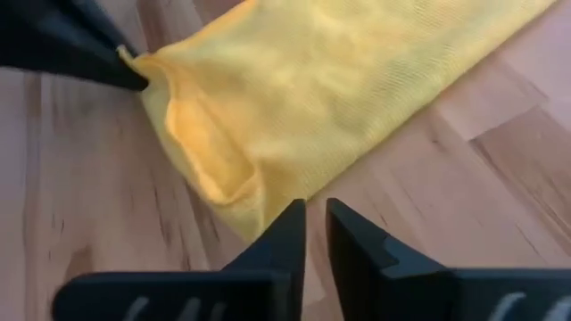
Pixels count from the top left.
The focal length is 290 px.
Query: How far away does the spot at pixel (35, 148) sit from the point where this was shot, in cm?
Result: around 19.2 centimeters
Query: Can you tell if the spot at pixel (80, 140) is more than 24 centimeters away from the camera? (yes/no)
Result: no
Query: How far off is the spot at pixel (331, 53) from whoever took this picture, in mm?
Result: around 162 millimeters
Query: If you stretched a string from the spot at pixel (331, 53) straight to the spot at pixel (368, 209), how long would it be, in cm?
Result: around 9.0 centimeters
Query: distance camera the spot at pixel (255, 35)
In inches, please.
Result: around 7.0 inches
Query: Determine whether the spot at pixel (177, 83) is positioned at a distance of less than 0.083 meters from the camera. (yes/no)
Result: no
